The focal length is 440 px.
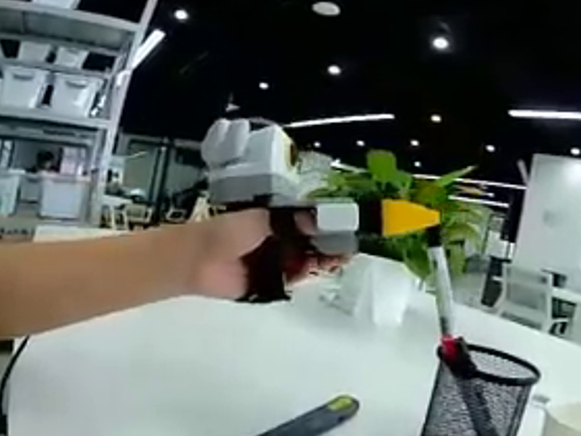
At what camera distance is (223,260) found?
34.1 cm

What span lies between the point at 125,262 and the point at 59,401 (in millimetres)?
135

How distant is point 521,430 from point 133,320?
0.518 meters

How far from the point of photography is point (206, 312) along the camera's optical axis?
0.697 metres

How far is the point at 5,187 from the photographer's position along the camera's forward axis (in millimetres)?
2027

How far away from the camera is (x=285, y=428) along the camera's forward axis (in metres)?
0.321

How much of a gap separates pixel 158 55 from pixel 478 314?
196.66 inches

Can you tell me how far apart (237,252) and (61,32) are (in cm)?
262.4

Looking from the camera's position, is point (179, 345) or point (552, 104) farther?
point (552, 104)

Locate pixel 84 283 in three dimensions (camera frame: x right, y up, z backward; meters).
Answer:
(-0.166, -0.045, -0.319)

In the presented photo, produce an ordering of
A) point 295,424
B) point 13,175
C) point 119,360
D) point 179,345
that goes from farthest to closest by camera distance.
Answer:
point 13,175
point 179,345
point 119,360
point 295,424

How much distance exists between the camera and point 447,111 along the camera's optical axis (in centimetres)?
487.7

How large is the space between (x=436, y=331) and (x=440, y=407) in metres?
0.579

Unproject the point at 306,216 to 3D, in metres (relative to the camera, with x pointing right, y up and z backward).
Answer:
(0.012, 0.001, -0.327)

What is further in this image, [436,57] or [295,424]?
[436,57]

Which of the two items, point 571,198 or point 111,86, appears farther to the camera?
point 571,198

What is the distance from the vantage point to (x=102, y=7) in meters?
3.583

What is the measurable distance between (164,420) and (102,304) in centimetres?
10.8

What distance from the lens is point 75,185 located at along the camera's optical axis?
2.217 metres

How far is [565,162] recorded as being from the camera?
456.1 centimetres

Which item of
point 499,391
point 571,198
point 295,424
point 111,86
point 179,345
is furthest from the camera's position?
point 571,198

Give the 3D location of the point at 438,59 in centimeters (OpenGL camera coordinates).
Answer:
(136.8, 160.1, -391.0)

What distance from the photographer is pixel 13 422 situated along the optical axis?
261mm
